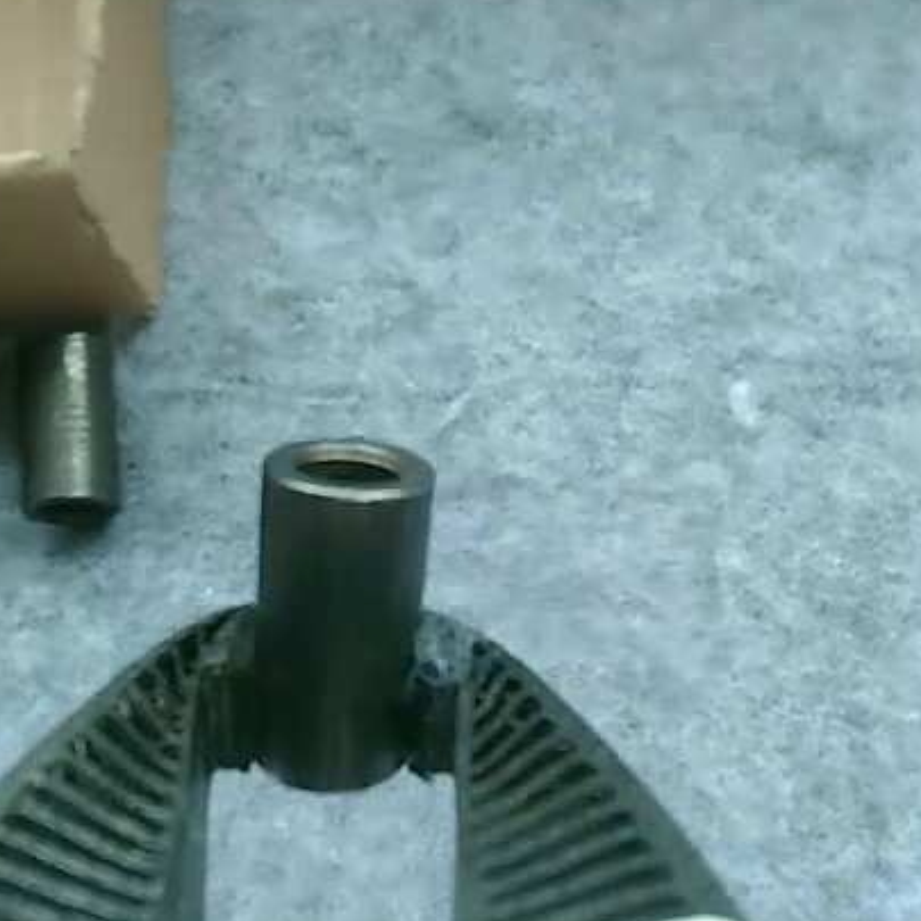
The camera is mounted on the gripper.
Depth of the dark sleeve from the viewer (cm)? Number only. 10.4
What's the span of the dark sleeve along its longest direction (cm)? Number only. 3.7
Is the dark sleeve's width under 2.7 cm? yes
